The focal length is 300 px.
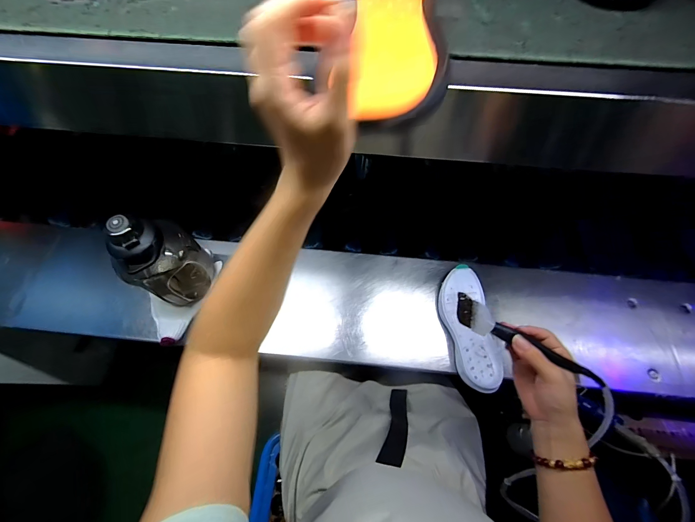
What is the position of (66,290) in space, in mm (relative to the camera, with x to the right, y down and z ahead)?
(-611, 65, 642)

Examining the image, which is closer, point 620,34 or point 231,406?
point 231,406

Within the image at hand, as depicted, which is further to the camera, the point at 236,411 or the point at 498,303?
the point at 498,303

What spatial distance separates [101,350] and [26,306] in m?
0.527

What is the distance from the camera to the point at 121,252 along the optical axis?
1.474 ft

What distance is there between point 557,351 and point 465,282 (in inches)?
10.76

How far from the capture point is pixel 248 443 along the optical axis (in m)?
0.240

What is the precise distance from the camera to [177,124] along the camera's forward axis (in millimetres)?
541

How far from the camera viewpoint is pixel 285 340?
58.9 cm

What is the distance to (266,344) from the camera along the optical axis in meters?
0.574

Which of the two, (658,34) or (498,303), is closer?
(658,34)

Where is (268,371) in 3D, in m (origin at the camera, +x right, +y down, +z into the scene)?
(-0.247, 0.347, 0.927)

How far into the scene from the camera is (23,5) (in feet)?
1.141

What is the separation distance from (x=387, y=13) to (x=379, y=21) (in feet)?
0.047

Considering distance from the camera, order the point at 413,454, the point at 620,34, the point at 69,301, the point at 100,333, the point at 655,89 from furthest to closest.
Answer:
1. the point at 69,301
2. the point at 100,333
3. the point at 413,454
4. the point at 620,34
5. the point at 655,89

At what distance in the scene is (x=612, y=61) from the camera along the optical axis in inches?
11.41

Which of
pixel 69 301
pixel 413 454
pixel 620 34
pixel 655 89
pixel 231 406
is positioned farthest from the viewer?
pixel 69 301

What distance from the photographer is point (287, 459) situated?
490 mm

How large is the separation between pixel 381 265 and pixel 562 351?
14.42 inches

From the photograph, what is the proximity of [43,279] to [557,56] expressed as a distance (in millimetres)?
986

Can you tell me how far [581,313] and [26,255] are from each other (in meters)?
1.211

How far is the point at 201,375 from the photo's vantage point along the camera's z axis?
0.246m

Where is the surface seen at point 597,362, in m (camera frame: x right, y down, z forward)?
(0.486, 0.197, 0.574)
